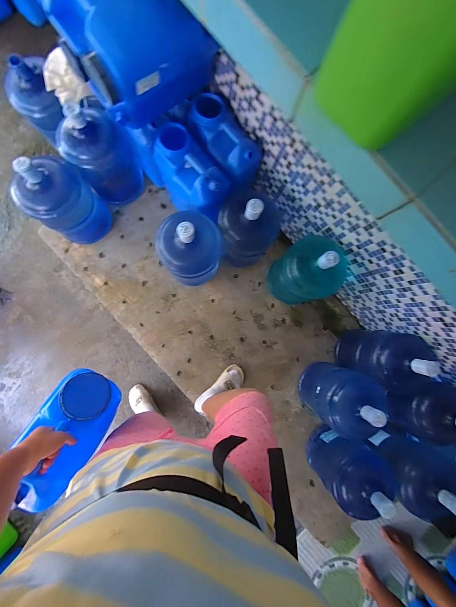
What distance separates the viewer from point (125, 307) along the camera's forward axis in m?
1.42

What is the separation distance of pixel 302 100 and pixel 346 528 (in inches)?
89.13

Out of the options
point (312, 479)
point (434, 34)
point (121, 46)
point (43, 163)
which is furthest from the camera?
point (312, 479)

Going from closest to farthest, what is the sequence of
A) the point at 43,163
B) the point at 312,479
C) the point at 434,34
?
the point at 434,34, the point at 43,163, the point at 312,479

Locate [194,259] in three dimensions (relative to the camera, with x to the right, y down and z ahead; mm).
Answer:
(-139, -181, 1071)

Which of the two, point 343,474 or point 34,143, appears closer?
point 343,474

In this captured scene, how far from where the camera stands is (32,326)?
1626 mm

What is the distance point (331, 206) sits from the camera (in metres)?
1.04

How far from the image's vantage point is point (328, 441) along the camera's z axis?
1.33m

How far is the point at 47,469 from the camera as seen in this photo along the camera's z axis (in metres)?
0.63

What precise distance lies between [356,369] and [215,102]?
53.46 inches

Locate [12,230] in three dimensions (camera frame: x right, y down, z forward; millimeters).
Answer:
(-1360, -463, 1643)

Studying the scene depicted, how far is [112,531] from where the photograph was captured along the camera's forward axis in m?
0.20

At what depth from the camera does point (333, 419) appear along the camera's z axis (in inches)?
43.17

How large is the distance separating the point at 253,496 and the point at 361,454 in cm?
114.2

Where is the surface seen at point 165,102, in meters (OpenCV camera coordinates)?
(-0.245, -0.790, 1.021)

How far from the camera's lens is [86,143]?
1.09 metres

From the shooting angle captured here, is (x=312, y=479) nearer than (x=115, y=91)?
No

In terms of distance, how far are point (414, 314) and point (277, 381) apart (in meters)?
0.74

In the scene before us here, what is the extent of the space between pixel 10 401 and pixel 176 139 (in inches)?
71.97

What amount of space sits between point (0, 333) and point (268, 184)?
184.3 cm

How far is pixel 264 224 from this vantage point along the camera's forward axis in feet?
3.64

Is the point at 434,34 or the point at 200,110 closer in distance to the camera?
the point at 434,34
